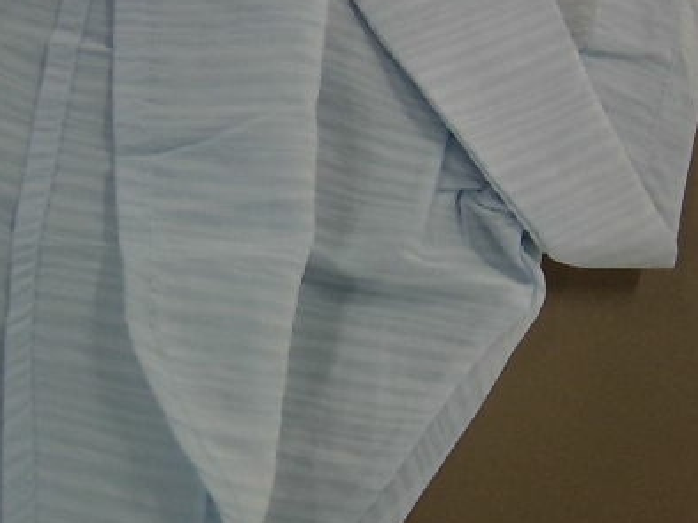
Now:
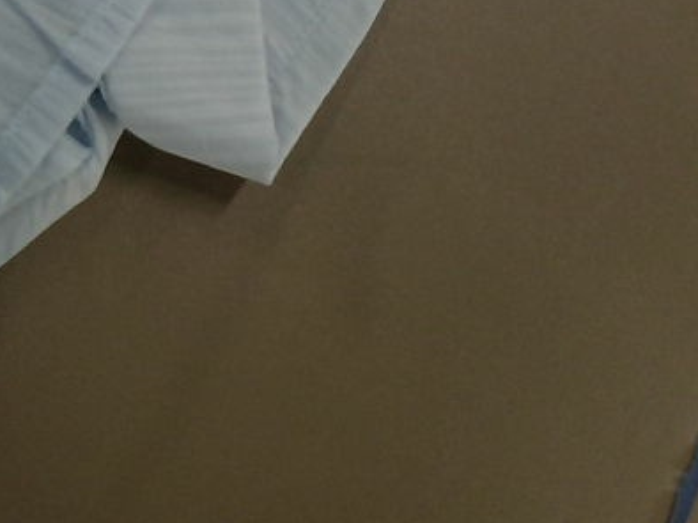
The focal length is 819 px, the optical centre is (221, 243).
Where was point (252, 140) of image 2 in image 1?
[653, 239]
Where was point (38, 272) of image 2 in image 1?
[520, 391]
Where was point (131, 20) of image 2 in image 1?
[532, 178]
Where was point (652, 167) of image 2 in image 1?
out of view
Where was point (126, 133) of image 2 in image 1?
[547, 262]
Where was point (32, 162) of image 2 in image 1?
[497, 309]
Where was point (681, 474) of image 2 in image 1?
out of view
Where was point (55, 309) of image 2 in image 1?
[542, 416]
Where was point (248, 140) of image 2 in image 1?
[650, 240]
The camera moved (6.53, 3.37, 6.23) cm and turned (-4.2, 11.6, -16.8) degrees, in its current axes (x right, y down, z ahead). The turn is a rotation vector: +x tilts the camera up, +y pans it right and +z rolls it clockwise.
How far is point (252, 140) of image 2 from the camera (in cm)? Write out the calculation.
Match in image 1: (653, 239)
Lens distortion: small
Without the rotation = (653, 239) rotated by (4.2, -11.6, 16.8) degrees = (453, 274)
Parallax in x = 453 - 252 = 201 px
Pixels from centre = 453 - 221 = 232 px
Depth = (focal length * move right - pixels from centre * move ahead) / parallax = (819 * 6.53 - 232 * 6.23) / 201 = (5348.07 - 1445.36) / 201 = 3902.71 / 201 = 19.4 cm
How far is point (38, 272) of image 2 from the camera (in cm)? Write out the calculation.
Match in image 1: (520, 391)
Lens distortion: small
Without the rotation = (520, 391) rotated by (4.2, -11.6, 16.8) degrees = (299, 377)
Parallax in x = 299 - 38 = 261 px
Pixels from centre = 299 - 221 = 78 px
Depth = (focal length * move right - pixels from centre * move ahead) / parallax = (819 * 6.53 - 78 * 6.23) / 261 = (5348.07 - 485.94) / 261 = 4862.13 / 261 = 18.6 cm
